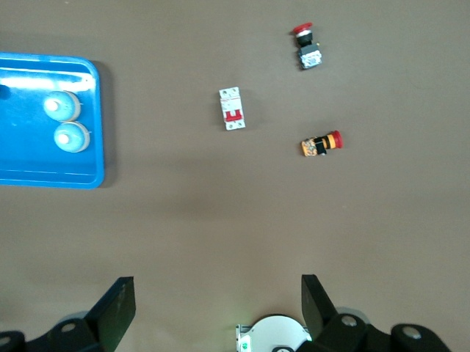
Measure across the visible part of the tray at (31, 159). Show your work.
True size: about 26.1 cm
Edges: (52, 56), (52, 186)
Size in pixels = 186 - 56 = 130 px
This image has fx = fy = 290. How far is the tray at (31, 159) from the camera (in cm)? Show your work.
Depth = focal length * true size / size in pixels = 290 * 26.1 / 130 = 58.2 cm
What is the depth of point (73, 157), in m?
0.612
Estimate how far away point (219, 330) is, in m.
0.715
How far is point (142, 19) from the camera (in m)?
0.548
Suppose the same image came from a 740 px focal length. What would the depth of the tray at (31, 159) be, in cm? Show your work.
Depth = focal length * true size / size in pixels = 740 * 26.1 / 130 = 148.6 cm
